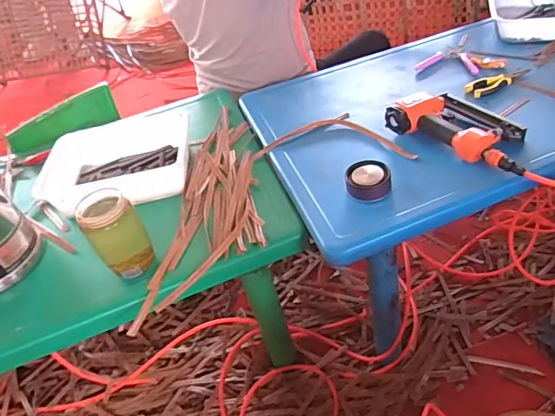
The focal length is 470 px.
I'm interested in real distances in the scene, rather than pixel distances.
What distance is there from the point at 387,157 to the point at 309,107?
11.08 inches

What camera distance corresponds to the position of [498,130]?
802mm

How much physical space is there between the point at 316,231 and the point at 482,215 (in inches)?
35.04

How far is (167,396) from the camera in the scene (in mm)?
1124

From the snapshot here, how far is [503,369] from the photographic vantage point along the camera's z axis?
3.300 feet

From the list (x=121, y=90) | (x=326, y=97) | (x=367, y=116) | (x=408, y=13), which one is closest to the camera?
(x=367, y=116)

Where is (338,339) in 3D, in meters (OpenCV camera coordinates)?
(0.152, 0.315, 1.150)

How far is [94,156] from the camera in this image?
1.031 meters

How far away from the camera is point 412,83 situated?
1046mm

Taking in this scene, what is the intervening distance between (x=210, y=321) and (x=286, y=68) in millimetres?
713

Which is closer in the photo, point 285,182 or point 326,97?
point 285,182

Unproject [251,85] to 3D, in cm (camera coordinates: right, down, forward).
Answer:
(-6.9, -35.2, 134.2)

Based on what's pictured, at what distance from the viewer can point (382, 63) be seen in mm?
1137

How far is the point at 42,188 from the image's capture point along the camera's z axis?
0.900 meters

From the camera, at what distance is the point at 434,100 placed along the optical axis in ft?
2.931

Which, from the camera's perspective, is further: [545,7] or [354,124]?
[545,7]

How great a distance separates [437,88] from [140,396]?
38.11 inches

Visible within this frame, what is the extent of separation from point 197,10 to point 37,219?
2.111 feet

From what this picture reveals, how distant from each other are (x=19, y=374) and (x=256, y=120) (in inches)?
33.32

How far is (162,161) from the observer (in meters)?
0.981

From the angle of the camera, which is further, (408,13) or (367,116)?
(408,13)

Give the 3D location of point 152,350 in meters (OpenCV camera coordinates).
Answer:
(-0.307, 0.353, 1.245)

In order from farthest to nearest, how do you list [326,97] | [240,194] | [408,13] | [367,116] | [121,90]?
1. [121,90]
2. [408,13]
3. [326,97]
4. [367,116]
5. [240,194]
